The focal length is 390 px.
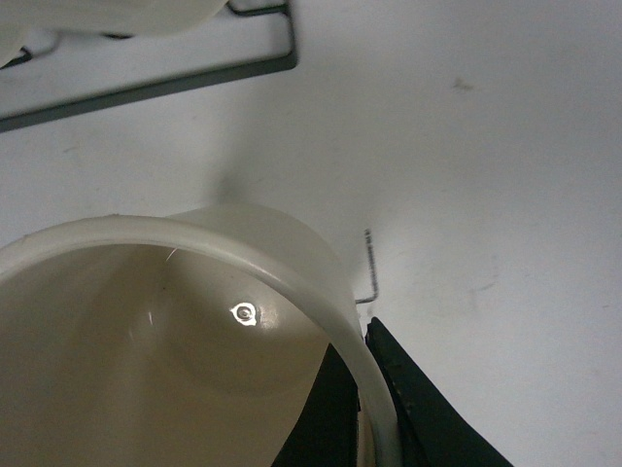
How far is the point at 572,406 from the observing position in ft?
0.58

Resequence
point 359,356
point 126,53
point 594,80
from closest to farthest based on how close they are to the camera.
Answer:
point 359,356, point 594,80, point 126,53

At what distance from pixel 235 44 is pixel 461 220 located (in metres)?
0.14

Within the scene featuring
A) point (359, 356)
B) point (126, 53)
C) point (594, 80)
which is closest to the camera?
point (359, 356)

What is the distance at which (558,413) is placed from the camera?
179 mm

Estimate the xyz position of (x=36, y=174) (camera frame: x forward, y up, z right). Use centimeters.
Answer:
(20.7, 3.4, -14.9)

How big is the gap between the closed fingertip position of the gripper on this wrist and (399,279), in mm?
92

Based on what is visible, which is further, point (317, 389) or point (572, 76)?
point (572, 76)

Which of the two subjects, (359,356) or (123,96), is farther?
(123,96)

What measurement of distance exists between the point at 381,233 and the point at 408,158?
0.04 m

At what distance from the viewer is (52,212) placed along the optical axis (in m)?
0.21

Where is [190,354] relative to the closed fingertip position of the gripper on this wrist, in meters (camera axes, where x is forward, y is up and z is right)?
(0.057, -0.025, -0.057)

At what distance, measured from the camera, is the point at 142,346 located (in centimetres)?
14.7

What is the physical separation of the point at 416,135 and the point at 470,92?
1.21 inches

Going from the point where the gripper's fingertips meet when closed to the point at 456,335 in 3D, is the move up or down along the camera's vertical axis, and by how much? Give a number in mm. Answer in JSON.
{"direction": "down", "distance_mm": 24}

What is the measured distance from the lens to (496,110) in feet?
0.57

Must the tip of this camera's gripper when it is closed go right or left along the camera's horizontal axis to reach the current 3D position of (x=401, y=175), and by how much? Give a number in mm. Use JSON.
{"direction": "right", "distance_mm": 35}

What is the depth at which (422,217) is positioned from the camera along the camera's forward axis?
0.599ft

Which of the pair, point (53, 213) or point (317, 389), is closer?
point (317, 389)

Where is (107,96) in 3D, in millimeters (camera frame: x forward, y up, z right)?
(195, 72, -104)

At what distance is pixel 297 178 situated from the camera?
0.19 meters

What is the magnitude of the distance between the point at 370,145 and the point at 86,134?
0.487ft

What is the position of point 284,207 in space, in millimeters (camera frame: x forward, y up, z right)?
(191, 15, -13)

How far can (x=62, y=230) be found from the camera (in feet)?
0.21

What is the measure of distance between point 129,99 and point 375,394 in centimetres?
19.1

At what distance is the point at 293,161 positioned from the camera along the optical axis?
0.19 meters

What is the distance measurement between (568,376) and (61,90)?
0.936 feet
